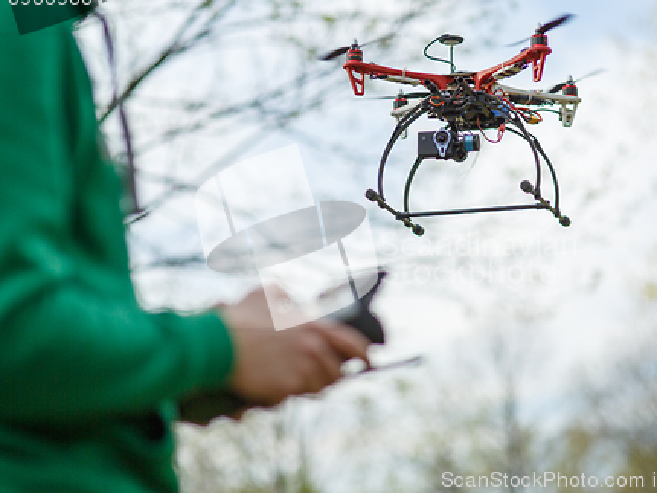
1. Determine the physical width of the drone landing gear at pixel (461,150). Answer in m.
0.24m.
